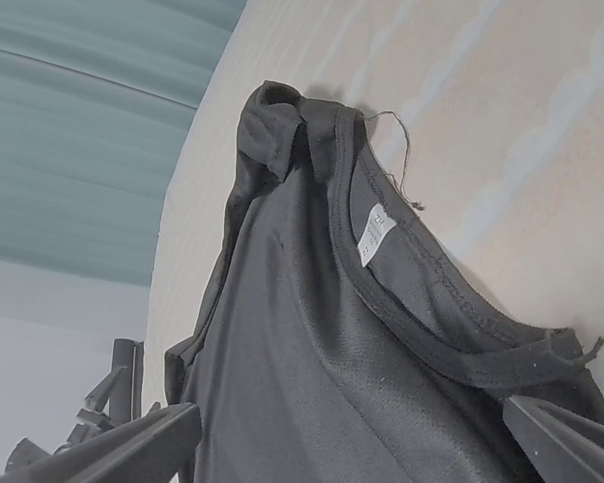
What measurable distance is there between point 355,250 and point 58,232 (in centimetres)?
252.3

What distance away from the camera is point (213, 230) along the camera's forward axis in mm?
498

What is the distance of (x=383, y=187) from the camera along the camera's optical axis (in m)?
0.18

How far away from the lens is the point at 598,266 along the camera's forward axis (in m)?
0.08

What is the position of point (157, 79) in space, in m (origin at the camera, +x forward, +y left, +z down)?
(1.448, 0.703, -0.764)

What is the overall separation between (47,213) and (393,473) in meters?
2.48

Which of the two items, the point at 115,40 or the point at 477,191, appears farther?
the point at 115,40

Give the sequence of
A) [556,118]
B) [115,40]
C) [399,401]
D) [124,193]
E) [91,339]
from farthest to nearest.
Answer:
[91,339] → [124,193] → [115,40] → [399,401] → [556,118]

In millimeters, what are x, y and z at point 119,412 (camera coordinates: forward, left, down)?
(2022, 1286, 1164)

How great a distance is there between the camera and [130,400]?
2.12 meters

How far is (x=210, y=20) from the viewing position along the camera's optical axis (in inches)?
50.62

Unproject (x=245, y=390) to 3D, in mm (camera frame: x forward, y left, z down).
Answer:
(278, 51, 130)

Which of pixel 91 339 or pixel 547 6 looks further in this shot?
pixel 91 339

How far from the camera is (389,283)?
6.32 inches

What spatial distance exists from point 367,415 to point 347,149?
0.15m

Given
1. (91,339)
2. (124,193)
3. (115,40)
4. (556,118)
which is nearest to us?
(556,118)

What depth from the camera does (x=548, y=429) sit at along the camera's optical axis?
0.196 ft

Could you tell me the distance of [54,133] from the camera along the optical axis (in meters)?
1.53

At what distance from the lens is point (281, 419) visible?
21.4 cm

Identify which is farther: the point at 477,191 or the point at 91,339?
the point at 91,339

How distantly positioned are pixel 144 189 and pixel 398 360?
2090 mm

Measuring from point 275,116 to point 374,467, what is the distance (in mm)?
205

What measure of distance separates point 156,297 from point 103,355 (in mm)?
1882
